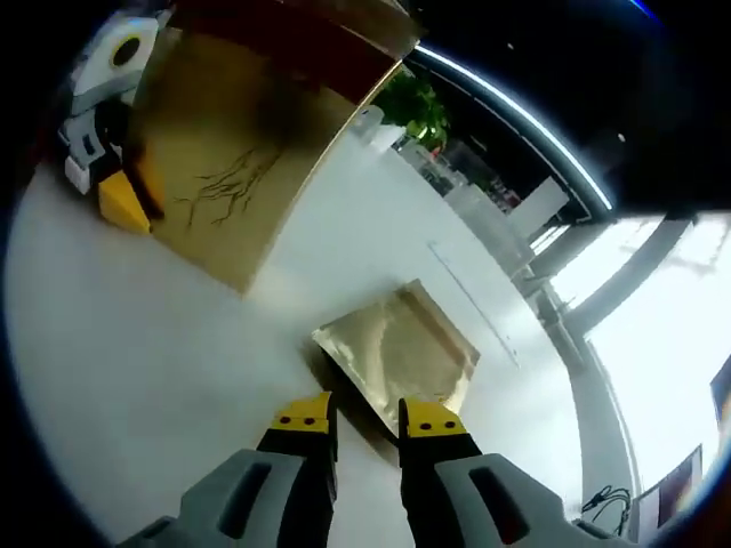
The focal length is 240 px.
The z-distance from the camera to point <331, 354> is 14.0cm.
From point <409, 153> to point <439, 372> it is 370.3cm.
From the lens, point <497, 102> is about 287.7cm away.
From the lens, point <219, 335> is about 11.4cm away.
